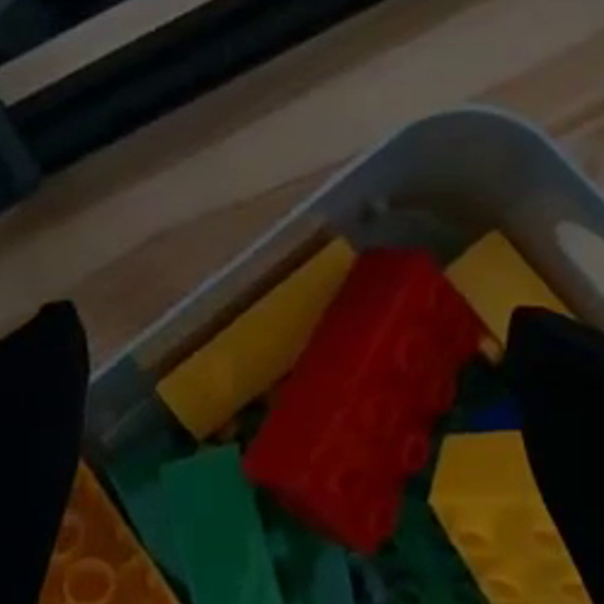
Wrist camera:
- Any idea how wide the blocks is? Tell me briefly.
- That'd be about 0.036 m.
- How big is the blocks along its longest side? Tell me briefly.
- I make the blocks about 0.067 m.
